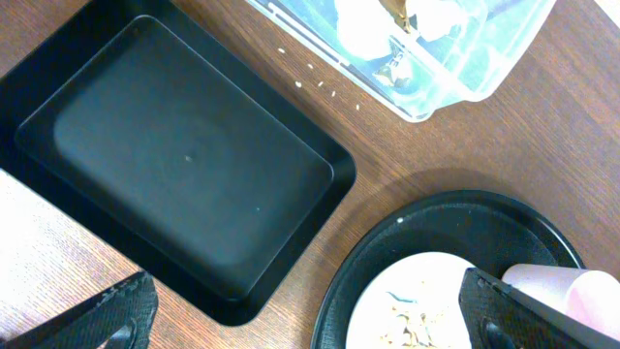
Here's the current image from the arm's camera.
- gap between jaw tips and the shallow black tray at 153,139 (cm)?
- 26.0 cm
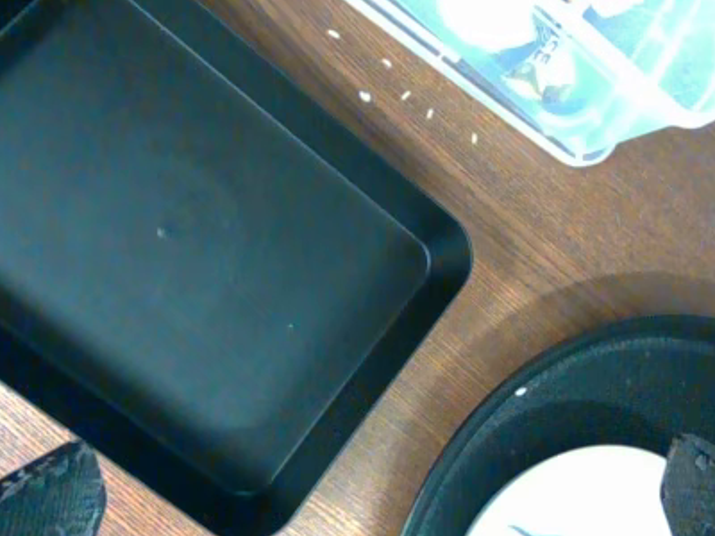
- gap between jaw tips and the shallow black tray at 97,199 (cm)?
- 25.9 cm
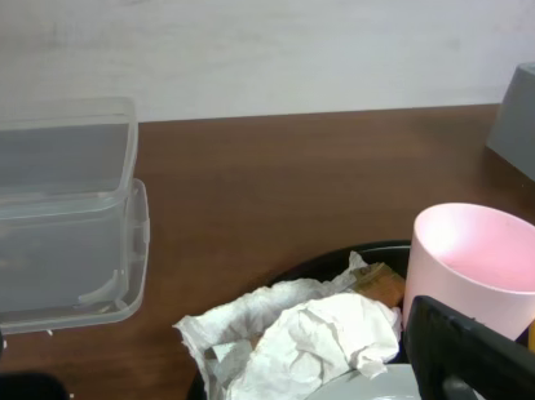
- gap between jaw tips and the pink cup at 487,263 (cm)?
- 25.4 cm
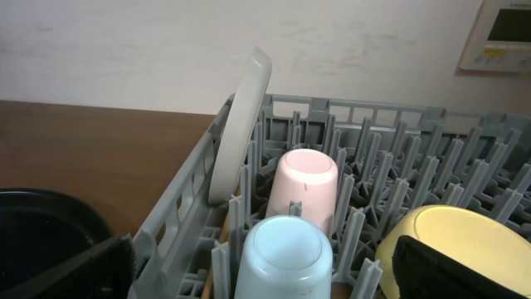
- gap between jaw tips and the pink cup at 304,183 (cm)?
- 14.9 cm
